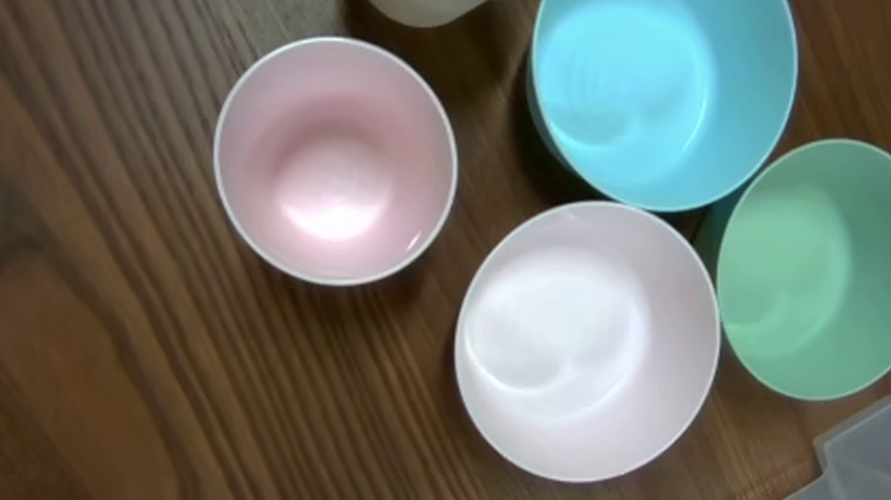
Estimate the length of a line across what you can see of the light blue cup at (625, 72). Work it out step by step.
Physical size: about 11.4 cm
Endpoints: (532, 72), (796, 72)
Size in the image = 796 - 532 = 264 px
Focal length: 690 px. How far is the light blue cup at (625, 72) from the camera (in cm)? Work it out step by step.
Depth = focal length * physical size / size in the image = 690 * 11.4 / 264 = 29.8 cm
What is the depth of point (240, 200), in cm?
23.7
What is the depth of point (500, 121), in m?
0.312
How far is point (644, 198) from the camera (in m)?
0.309
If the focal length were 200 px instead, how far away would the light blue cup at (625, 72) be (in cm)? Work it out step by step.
Depth = focal length * physical size / size in the image = 200 * 11.4 / 264 = 8.6 cm
